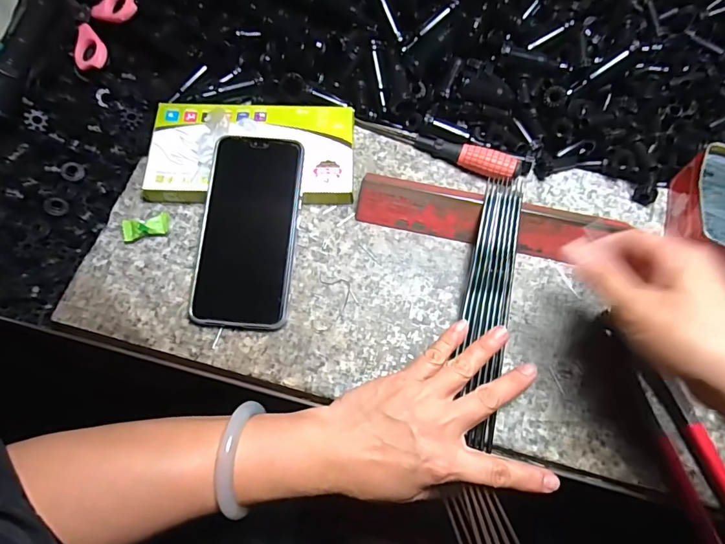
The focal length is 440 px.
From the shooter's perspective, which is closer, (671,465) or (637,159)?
(671,465)

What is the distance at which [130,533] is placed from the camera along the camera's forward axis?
247mm

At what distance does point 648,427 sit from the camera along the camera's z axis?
1.051 feet

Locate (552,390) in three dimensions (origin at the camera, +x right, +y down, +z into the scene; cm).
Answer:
(14.2, 8.8, 33.3)

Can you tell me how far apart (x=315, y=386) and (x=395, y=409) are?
67 mm

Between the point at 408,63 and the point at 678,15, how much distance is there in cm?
27.6

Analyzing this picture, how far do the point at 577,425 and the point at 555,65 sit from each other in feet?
1.057

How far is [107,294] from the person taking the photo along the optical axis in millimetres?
357

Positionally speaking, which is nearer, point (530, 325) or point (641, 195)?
point (530, 325)

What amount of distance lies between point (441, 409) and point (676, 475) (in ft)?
0.561

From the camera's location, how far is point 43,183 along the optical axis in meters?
0.392

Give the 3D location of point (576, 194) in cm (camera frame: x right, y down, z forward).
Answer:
(19.5, -7.0, 40.5)

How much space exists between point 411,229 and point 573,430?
0.197 metres

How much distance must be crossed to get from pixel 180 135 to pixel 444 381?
1.012 feet

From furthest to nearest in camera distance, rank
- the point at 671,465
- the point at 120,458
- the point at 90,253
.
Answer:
the point at 90,253, the point at 671,465, the point at 120,458

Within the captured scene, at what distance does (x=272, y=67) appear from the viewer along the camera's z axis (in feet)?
1.402

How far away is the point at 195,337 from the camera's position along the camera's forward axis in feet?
1.126

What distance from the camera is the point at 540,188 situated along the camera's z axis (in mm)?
406

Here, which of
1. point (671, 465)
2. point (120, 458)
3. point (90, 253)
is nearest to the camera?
point (120, 458)

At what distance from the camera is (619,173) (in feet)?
1.317

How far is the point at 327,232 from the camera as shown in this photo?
0.383 metres

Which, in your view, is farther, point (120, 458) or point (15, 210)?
point (15, 210)

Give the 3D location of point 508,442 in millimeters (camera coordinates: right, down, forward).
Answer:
(105, 122, 319)
